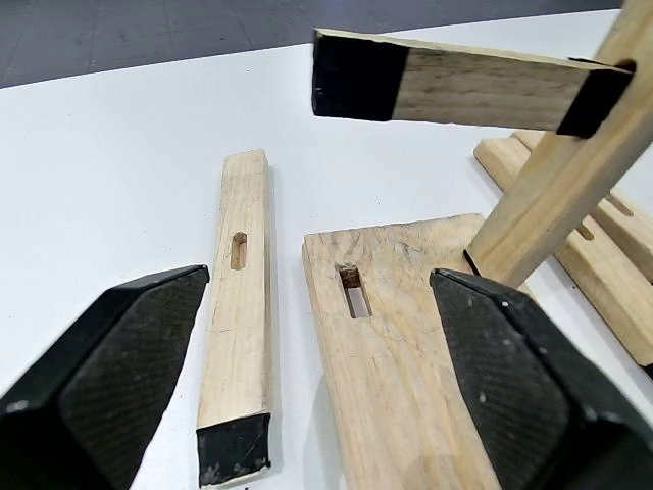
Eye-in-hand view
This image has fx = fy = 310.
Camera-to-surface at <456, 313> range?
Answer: 0.084 m
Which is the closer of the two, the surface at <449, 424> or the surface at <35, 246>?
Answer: the surface at <449, 424>
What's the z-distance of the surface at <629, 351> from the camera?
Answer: 0.198 m
